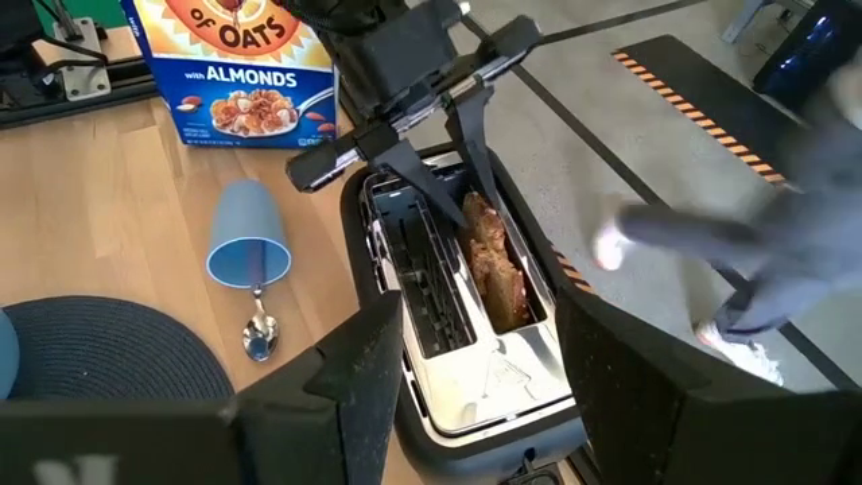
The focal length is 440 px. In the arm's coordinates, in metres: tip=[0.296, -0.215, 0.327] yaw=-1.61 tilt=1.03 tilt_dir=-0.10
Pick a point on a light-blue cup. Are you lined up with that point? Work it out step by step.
Light-blue cup: pixel (249, 255)
Going straight down, the gripper lands at: (421, 461)
Gap right in the image ~ -0.179 m
Gap up in the image ~ 0.228 m
Image right, in the arm's axes = (cos(yaw), sin(yaw)) = (cos(-1.61), sin(-1.61)) = (-0.039, -0.999)
Image up, in the arm's axes = (-sin(yaw), cos(yaw)) = (0.999, -0.039)
Move = gap right * image right + gap up * image up = -0.179 * (-0.039, -0.999) + 0.228 * (0.999, -0.039) = (0.235, 0.170) m
New position = tip + move = (0.296, -0.215) + (0.235, 0.170) = (0.531, -0.045) m
Length of the move = sqrt(0.235**2 + 0.170**2) = 0.290 m
Lined up (within 0.02 m)? 0.290 >= 0.02, so no
